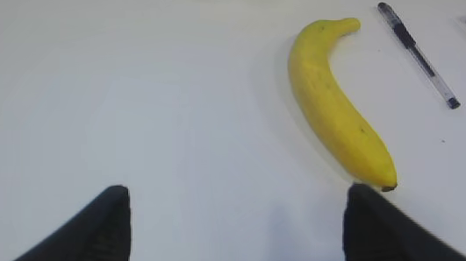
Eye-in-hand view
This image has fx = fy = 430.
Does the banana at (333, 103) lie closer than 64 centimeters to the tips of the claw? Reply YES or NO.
YES
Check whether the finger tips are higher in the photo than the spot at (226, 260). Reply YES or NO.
YES
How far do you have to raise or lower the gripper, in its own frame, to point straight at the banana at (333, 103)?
down: 6.2 centimeters
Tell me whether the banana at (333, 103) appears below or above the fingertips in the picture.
above
